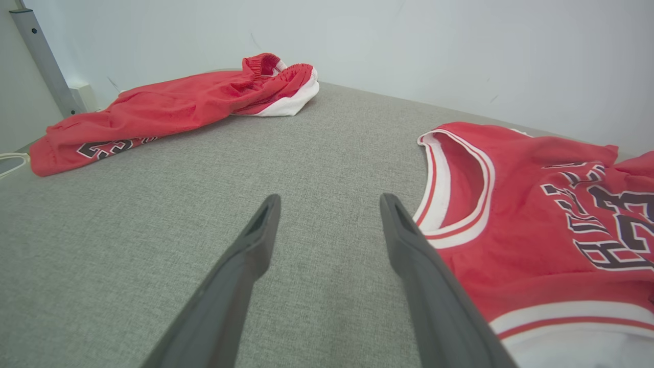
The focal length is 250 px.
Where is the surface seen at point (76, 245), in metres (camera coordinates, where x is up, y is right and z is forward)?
(-0.036, -0.180, 0.167)

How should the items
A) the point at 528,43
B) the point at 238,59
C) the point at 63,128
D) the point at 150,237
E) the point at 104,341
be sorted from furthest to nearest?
1. the point at 238,59
2. the point at 528,43
3. the point at 63,128
4. the point at 150,237
5. the point at 104,341

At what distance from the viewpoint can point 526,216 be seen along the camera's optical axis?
20.2 cm

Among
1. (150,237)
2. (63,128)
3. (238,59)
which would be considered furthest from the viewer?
(238,59)

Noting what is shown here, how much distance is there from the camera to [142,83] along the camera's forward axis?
2.269 feet

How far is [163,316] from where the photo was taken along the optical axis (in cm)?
14.6

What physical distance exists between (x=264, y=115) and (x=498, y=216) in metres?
0.264

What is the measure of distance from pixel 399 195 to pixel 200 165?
18.6cm

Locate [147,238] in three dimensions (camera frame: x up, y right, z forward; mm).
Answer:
(-32, -131, 175)

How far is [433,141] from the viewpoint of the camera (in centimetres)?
28.7

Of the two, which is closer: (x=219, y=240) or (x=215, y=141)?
(x=219, y=240)

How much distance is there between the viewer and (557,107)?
557 mm

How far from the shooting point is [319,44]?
56.8cm

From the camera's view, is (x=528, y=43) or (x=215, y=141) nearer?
(x=215, y=141)

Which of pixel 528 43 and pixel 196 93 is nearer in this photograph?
pixel 196 93

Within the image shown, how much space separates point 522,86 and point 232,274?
0.722m

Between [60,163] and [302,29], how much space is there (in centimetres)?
52.6

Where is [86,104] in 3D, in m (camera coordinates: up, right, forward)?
(0.277, -0.734, 0.708)

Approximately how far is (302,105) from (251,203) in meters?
0.169

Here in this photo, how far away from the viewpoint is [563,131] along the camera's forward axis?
583 mm

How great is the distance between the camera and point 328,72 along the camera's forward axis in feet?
1.974

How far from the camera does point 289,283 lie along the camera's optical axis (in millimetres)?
165

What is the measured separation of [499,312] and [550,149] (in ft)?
0.696
